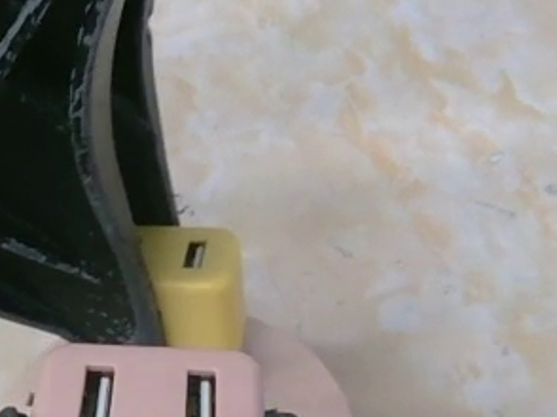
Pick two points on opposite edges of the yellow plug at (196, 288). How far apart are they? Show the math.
Real span ≈ 2.3 cm
Opposite edges: (156, 291), (243, 285)
Span in the image = √((243 - 156)² + (291 - 285)²) = 87 px
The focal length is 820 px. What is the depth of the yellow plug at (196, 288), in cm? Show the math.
Depth = focal length × real span / span in the image = 820 × 2.3 / 87 = 21.7 cm
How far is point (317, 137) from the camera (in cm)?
31.9
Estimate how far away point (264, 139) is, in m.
0.322
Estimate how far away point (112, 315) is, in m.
0.209
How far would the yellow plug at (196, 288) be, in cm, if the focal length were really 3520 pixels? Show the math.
Depth = focal length × real span / span in the image = 3520 × 2.3 / 87 = 93.1 cm
